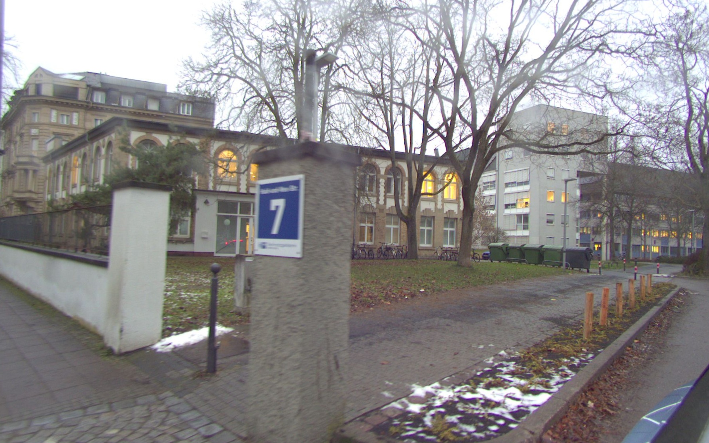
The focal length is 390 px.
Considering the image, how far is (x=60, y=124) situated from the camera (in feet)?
145

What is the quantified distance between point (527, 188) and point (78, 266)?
57.4m

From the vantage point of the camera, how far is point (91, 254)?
18.9 feet

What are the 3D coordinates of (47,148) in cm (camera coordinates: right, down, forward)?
(-2876, -655, 3579)

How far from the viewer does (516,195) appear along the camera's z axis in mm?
57340

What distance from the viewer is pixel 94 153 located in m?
26.1

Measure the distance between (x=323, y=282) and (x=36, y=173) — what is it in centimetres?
4861

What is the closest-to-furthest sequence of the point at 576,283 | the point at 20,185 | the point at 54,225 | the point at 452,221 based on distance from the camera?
the point at 54,225 < the point at 576,283 < the point at 452,221 < the point at 20,185

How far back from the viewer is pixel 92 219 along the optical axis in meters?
6.02

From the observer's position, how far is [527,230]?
55.4 meters

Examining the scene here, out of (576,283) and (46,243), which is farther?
(576,283)

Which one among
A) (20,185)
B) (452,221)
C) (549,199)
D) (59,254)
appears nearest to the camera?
(59,254)

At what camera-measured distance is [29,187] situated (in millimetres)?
42459

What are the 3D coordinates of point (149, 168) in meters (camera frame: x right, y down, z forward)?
(-9.48, -2.36, 17.87)

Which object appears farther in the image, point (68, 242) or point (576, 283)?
point (576, 283)

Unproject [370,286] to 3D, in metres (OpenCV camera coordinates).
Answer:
(0.39, 1.58, 9.96)

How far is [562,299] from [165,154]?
16.4 m

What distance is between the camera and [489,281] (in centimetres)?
1258

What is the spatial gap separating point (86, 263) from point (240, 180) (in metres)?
20.3

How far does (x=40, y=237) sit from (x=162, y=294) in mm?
3523

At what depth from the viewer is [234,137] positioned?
813 inches

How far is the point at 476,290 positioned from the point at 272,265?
8.69 metres
